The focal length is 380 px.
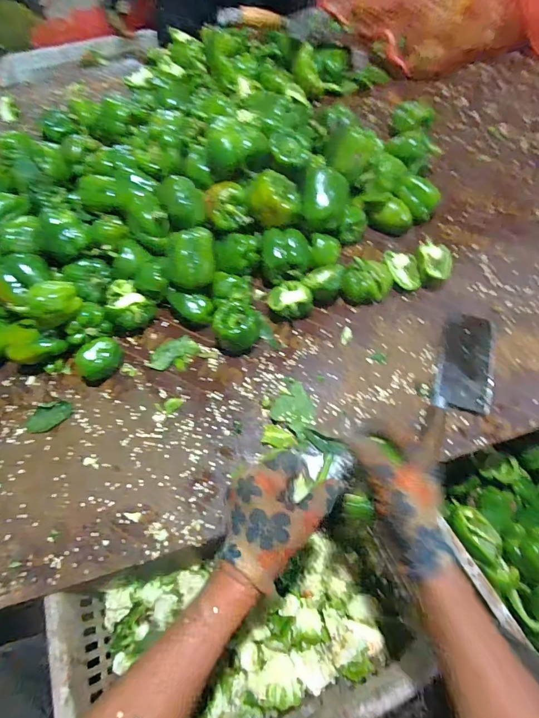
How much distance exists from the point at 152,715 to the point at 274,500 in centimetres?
16.5

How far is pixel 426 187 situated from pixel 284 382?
1.268 ft

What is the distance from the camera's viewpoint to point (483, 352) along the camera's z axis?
1.728ft

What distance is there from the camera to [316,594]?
493mm

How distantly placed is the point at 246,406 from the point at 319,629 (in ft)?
0.931

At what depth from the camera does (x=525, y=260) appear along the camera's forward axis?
592 millimetres

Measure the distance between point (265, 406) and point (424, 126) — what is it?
1.874 feet

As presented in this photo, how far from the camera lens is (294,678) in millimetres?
452

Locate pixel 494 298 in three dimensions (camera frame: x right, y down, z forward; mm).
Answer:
(336, -90, 567)

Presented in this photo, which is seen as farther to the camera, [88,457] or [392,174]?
[392,174]

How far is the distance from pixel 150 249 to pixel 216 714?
0.595 metres

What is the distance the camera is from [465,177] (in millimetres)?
678

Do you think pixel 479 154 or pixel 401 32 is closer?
pixel 479 154

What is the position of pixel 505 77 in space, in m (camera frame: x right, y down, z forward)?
(0.484, -0.578, 0.776)

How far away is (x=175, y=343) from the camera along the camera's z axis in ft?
1.851

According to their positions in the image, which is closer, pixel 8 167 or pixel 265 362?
pixel 265 362

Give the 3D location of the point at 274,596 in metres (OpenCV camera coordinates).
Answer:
(0.006, 0.310, 0.494)

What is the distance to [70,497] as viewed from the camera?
46.9 cm

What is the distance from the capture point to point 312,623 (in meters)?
0.459

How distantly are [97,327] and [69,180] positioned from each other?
10.73 inches

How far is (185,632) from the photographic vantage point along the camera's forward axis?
0.949 feet

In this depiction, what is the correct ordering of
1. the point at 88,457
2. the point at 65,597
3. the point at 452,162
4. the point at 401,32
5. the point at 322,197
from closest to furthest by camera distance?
the point at 65,597 < the point at 88,457 < the point at 322,197 < the point at 452,162 < the point at 401,32

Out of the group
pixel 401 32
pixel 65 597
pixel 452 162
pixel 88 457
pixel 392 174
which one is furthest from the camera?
pixel 401 32
